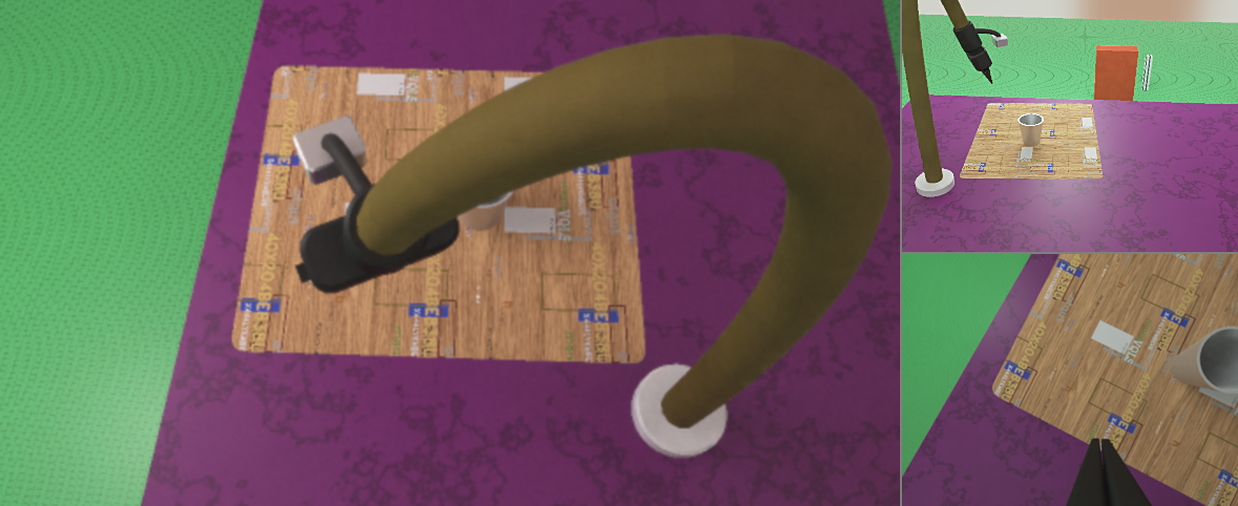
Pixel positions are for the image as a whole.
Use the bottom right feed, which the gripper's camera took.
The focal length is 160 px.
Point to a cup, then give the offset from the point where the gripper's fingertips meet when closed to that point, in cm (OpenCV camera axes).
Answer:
(1222,361), offset (18.2, -6.5, 9.3)

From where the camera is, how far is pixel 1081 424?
252 mm

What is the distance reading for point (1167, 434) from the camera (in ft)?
0.772

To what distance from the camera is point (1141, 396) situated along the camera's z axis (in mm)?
242

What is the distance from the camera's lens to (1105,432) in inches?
9.71

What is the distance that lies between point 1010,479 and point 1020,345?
0.210 meters

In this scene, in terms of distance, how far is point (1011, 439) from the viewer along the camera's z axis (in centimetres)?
26.5

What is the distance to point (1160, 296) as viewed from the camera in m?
0.243

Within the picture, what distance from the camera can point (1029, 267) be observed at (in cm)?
27.1

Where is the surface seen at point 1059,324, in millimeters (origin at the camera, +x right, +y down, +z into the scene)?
(-16, -86, 261)

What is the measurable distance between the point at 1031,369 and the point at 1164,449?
237mm

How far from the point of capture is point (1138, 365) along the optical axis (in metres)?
0.244

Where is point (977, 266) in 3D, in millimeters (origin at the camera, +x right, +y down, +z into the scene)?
(-569, -702, 1078)

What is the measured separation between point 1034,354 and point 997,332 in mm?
70

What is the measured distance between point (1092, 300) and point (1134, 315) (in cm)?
7.1
